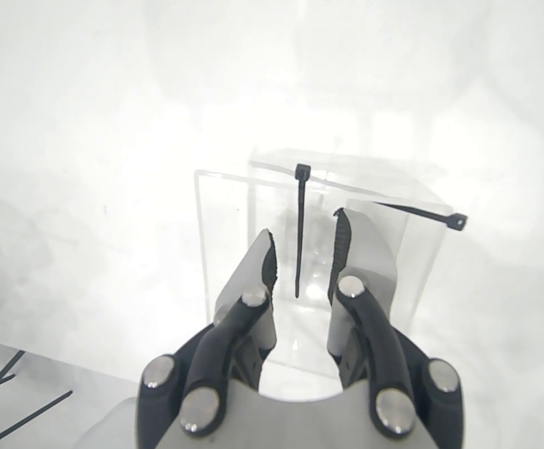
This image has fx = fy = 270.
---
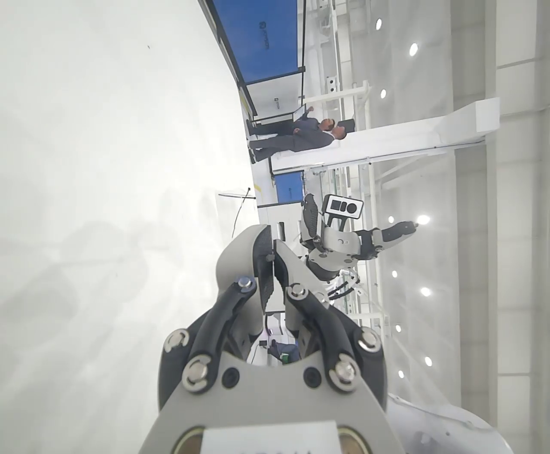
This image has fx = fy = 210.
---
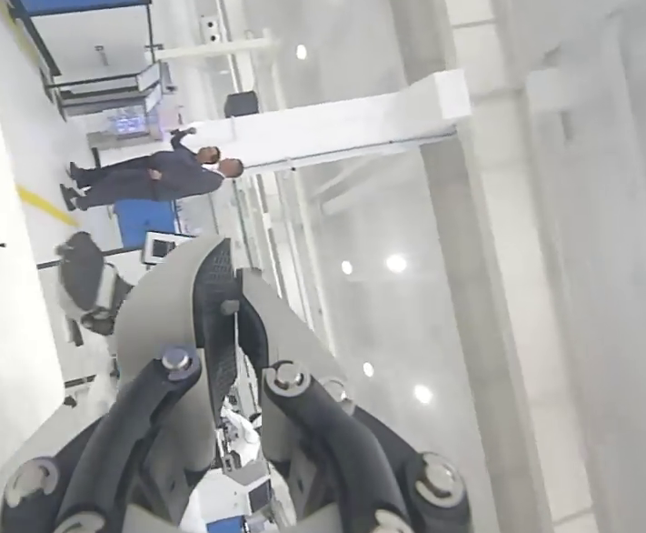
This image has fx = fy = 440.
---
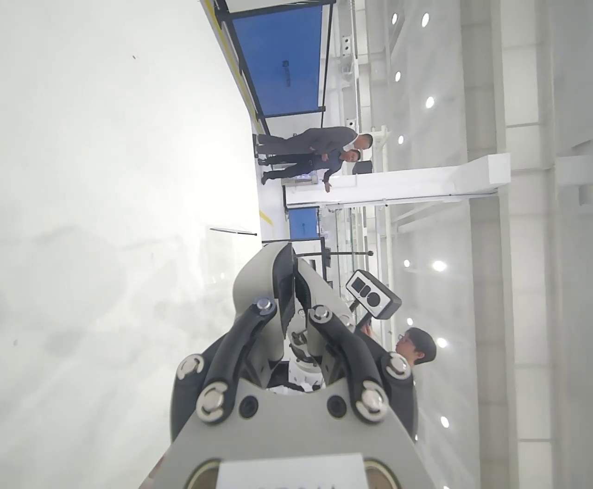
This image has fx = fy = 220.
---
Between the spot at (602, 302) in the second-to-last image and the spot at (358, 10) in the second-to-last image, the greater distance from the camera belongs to the spot at (358, 10) in the second-to-last image.
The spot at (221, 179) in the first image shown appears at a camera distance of 0.146 meters.
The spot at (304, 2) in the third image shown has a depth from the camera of 3.947 meters.
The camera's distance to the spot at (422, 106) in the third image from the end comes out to 2.587 meters.
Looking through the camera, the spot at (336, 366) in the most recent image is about 0.079 meters away.
